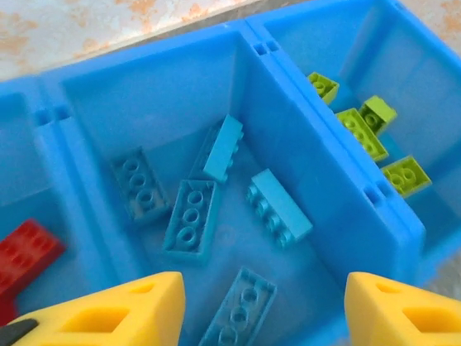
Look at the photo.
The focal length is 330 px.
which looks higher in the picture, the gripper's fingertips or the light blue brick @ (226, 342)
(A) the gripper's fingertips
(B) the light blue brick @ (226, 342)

A

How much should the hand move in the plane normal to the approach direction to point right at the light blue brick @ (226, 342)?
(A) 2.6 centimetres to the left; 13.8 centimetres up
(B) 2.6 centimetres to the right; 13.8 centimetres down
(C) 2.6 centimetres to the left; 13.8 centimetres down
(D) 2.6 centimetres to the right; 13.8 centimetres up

C

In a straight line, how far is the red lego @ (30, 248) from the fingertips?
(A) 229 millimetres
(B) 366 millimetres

A

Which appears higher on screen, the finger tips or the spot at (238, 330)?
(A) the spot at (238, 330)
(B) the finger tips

B

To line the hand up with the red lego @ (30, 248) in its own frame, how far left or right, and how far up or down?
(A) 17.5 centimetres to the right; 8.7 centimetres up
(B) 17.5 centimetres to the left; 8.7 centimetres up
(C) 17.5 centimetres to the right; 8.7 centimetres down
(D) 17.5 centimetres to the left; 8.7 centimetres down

D

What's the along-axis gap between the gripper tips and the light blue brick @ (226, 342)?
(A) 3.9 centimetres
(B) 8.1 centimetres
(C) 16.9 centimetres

B

